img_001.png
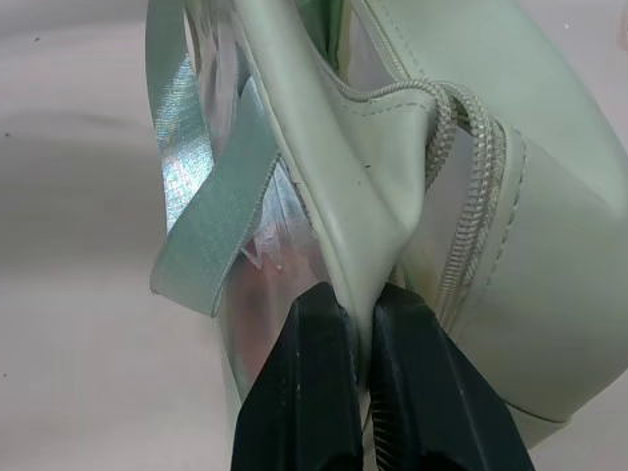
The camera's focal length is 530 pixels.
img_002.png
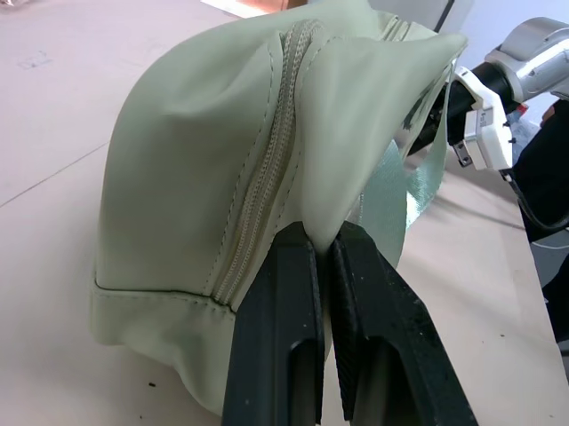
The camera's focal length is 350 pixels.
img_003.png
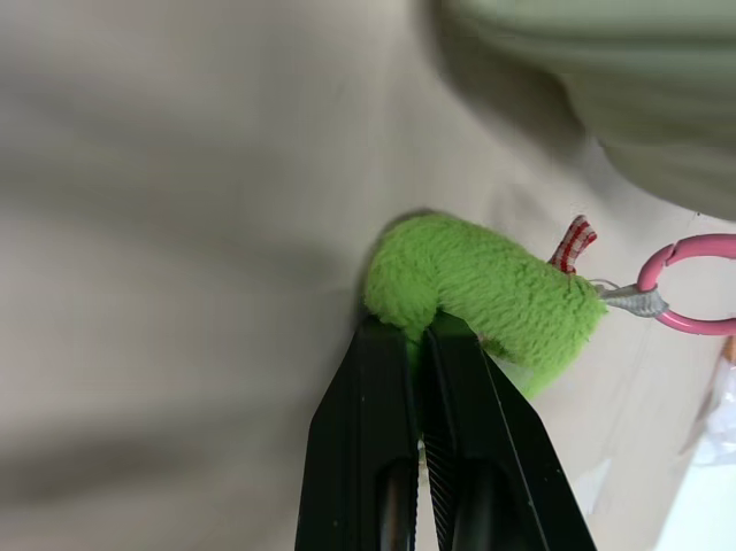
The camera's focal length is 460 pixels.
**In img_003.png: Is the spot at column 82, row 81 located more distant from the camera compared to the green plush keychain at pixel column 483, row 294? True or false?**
False

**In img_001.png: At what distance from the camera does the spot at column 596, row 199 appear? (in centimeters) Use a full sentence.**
The spot at column 596, row 199 has a depth from the camera of 9.9 cm.

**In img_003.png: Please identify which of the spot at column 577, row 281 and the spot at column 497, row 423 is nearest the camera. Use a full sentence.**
Comparing how far the spot at column 577, row 281 and the spot at column 497, row 423 are from the camera, the nearer is the spot at column 497, row 423.

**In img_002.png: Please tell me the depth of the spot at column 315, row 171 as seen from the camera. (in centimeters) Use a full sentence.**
The spot at column 315, row 171 appears at a camera distance of 8.8 cm.

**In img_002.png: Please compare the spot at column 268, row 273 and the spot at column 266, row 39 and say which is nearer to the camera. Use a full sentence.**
Of the spot at column 268, row 273 and the spot at column 266, row 39, the camera is closer to the spot at column 268, row 273.

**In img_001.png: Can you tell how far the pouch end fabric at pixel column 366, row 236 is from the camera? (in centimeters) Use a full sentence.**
The distance between the lens and the pouch end fabric at pixel column 366, row 236 is 8.1 cm.

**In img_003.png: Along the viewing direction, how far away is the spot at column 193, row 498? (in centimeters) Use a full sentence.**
In camera coordinates, the spot at column 193, row 498 has a depth of 7.9 cm.

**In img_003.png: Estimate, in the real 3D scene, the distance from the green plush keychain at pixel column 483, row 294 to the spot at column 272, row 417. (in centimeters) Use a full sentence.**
The green plush keychain at pixel column 483, row 294 and the spot at column 272, row 417 are 4.8 cm apart.

